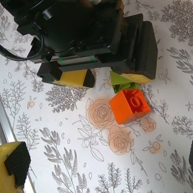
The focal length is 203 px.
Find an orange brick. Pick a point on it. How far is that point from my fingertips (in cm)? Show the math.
Where the fingertips would meet: at (109, 150), depth: about 9.3 cm
Orange brick: at (130, 105), depth: about 23.1 cm
Forward = object depth - fingertip depth = 23.1 - 9.3 = 13.8 cm
Right of the fingertips: about 2.5 cm
Down from the fingertips: about 0.1 cm
Straight-line distance = sqrt(forward^2 + right^2 + down^2) = sqrt(13.8^2 + 2.5^2 + 0.1^2) = 14.0 cm
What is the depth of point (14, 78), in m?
0.303
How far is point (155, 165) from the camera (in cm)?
22.3
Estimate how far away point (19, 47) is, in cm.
32.7
